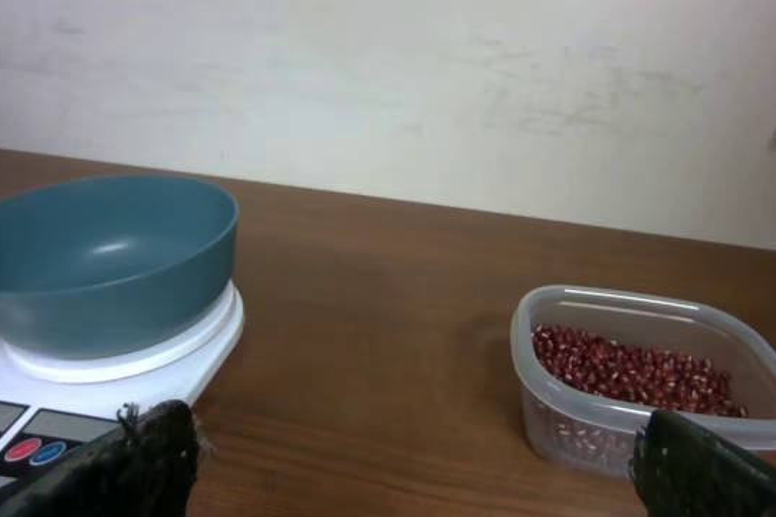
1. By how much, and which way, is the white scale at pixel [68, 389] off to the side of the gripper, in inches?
Probably 8.5 in to the left.
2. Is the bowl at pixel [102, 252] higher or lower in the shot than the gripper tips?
In the shot, the bowl at pixel [102, 252] appears higher than the gripper tips.
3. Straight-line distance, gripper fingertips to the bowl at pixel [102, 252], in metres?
The gap is 0.373 m.
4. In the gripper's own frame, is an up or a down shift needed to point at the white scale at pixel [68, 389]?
Go down.
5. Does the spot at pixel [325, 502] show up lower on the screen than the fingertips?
Yes.
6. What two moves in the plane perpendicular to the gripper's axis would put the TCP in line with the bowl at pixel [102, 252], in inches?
You'd move 10.0 in to the left and 3.0 in down.
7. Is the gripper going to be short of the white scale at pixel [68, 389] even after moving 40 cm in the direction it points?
No.
